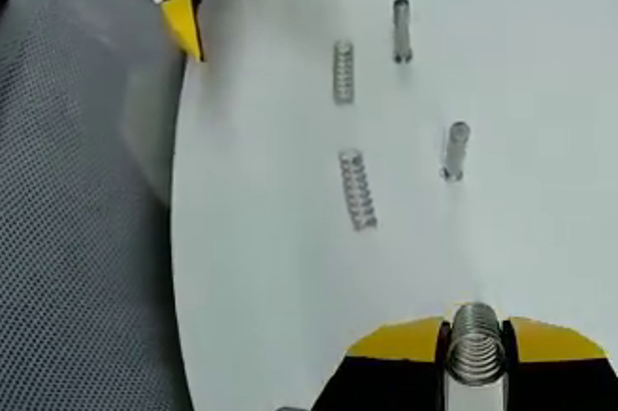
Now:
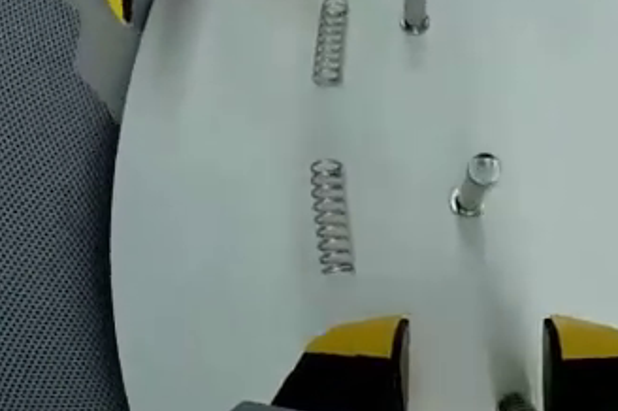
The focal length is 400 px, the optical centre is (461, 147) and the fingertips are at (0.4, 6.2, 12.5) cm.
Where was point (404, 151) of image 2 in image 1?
[404, 144]
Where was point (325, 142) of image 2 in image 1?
[346, 142]
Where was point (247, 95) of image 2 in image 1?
[284, 114]
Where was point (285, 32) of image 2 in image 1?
[308, 68]
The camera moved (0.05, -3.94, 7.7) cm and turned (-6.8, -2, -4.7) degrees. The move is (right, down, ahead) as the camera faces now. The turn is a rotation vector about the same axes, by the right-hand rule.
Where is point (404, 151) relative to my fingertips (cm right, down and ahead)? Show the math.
Match in image 1: (404, 144)
Lens distortion: small
Corrected for the turn = (404, 144) rotated by (6.8, 2, 4.7) degrees = (420, 92)
Disparity in y = 92 − 151 = -59 px
Pixels from centre = 92 − 147 = -55 px
Depth = (focal length × move down − pixels from centre × move ahead) / disparity = (400 × (-3.94) − (-55) × 7.7) / (-59) = (-1576 − (-423.5)) / (-59) = -1152.5 / (-59) = 19.5 cm
Right of the camera = (x − centre x) × depth / focal length = (404 − 461) × 19.5 / 400 = -2.8 cm
Down from the camera = (y − centre y) × depth / focal length = (151 − 147) × 19.5 / 400 = 0.2 cm
Offset = (right, down, depth) − fingertips = (-2.8, 0.2, 19.5) − (0.4, 6.2, 12.5) = (-3.2, -6.0, 7.0) cm
Would the fingertips close on that exact spot? no
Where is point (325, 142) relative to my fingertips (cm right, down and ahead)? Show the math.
Match in image 1: (346, 142)
Lens distortion: small
Corrected for the turn = (346, 142) rotated by (6.8, 2, 4.7) degrees = (363, 86)
Disparity in y = 86 − 142 = -56 px
Pixels from centre = 86 − 147 = -61 px
Depth = (focal length × move down − pixels from centre × move ahead) / disparity = (400 × (-3.94) − (-61) × 7.7) / (-56) = (-1576 − (-469.7)) / (-56) = -1106.3 / (-56) = 19.8 cm
Right of the camera ≈ -7.1 cm
Down from the camera ≈ -0.3 cm
Offset = (right, down, depth) − fingertips = (-7.1, -0.3, 19.8) − (0.4, 6.2, 12.5) = (-7.5, -6.5, 7.3) cm
Would the fingertips close on that exact spot? no
